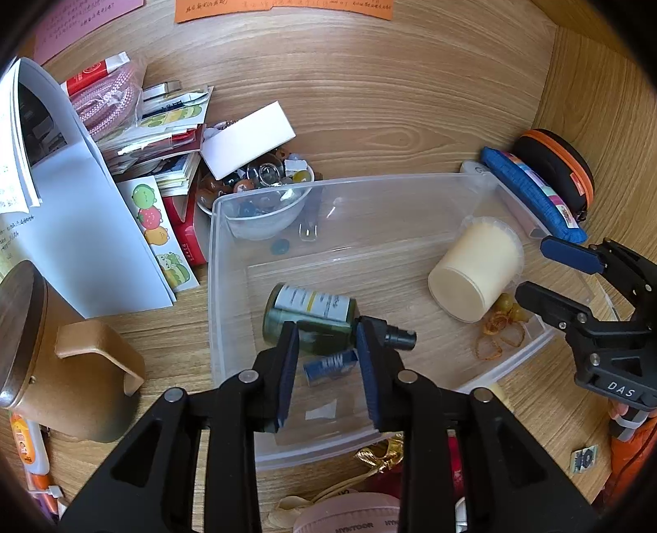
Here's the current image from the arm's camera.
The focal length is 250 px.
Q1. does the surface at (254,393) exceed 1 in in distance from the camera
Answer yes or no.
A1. yes

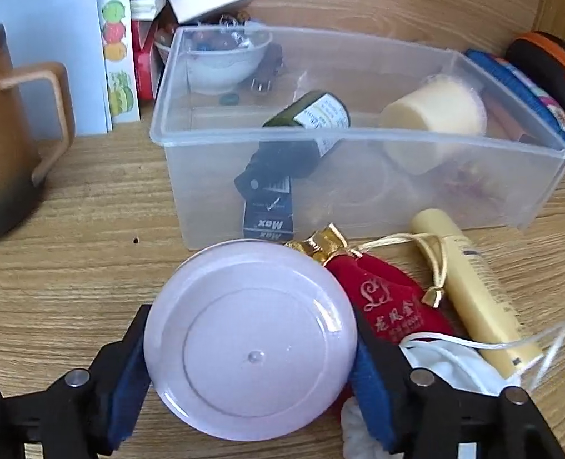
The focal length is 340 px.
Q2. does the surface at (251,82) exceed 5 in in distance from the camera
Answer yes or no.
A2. yes

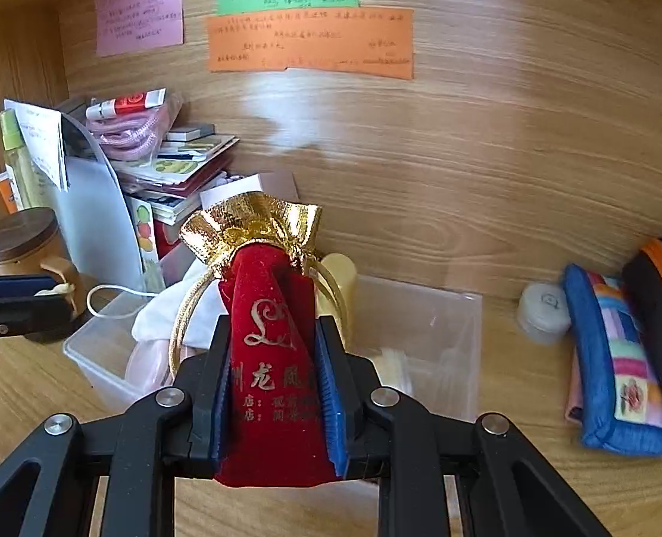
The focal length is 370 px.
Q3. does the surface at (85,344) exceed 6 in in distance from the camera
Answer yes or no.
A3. yes

